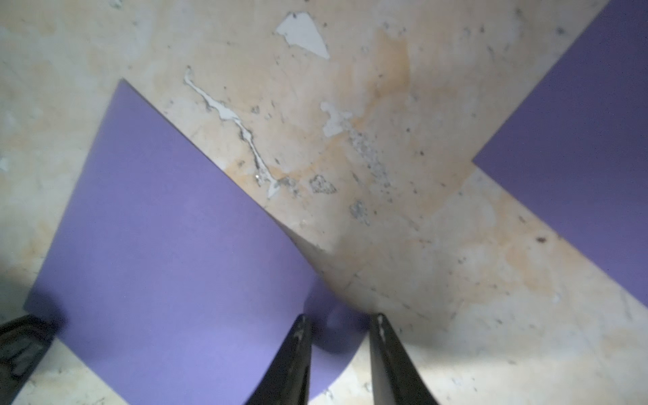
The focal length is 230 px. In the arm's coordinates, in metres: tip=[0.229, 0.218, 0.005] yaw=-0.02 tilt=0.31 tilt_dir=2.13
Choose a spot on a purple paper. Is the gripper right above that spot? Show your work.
Purple paper: at (176, 284)
Going straight down, the gripper lands at: (335, 325)
Offset right in the image ≈ -0.076 m
Offset up in the image ≈ 0.010 m
Image right, in the arm's axes = (cos(yaw), sin(yaw)) = (cos(-0.02), sin(-0.02)) = (1.000, -0.020)
Image up, in the arm's axes = (-sin(yaw), cos(yaw)) = (0.020, 1.000)
Move = offset right × image right + offset up × image up = -0.076 × (1.000, -0.020) + 0.010 × (0.020, 1.000) = (-0.076, 0.012) m
Goal = tip + move = (0.229, 0.218) + (-0.076, 0.012) = (0.153, 0.230) m
Distance to move = √((-0.076)² + 0.012²) = 0.077 m
Lined up (within 0.02 m)? 0.077 ≥ 0.02, so no
